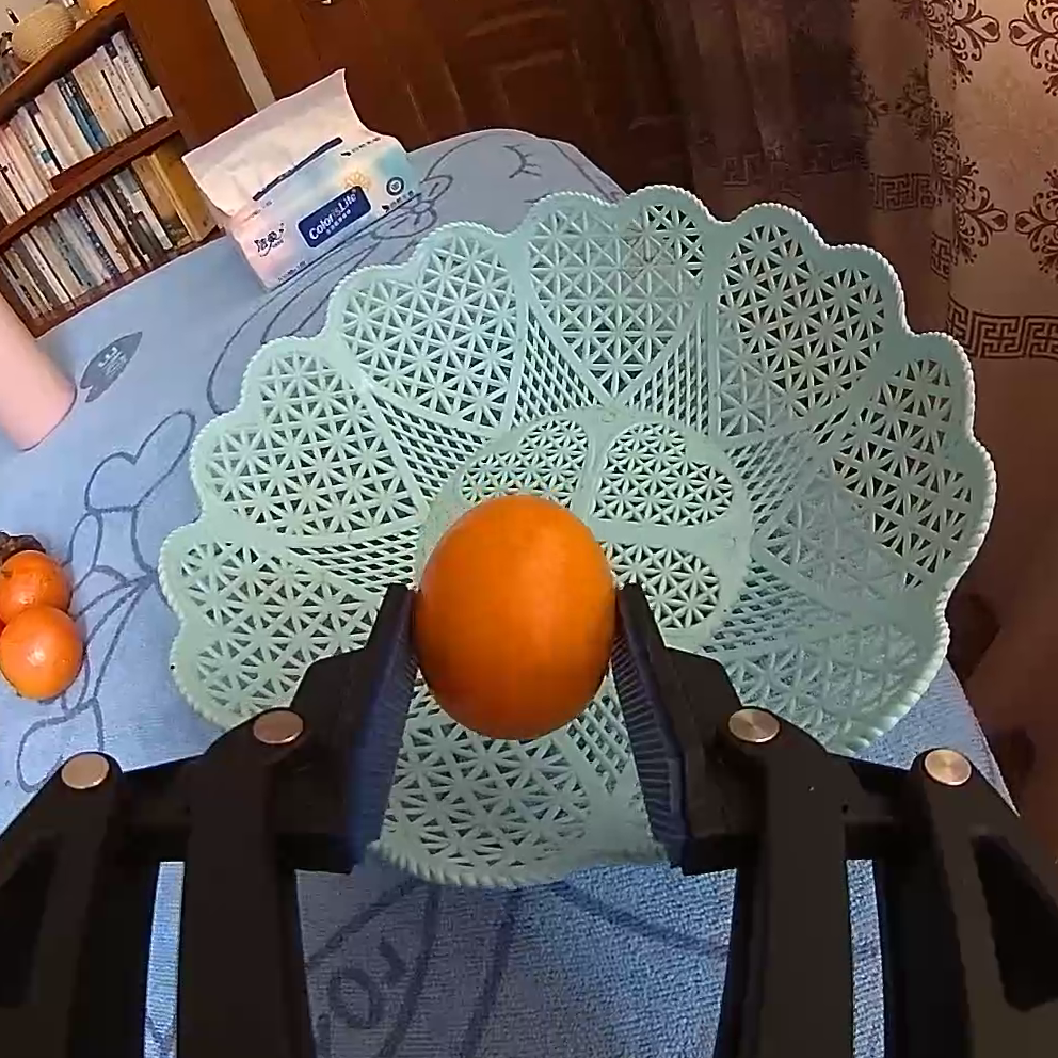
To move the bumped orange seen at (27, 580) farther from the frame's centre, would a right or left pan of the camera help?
right
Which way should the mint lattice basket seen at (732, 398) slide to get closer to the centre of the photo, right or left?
left
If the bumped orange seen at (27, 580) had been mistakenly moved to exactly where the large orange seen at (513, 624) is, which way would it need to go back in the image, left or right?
left
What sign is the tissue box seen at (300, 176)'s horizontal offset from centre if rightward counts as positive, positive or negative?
negative
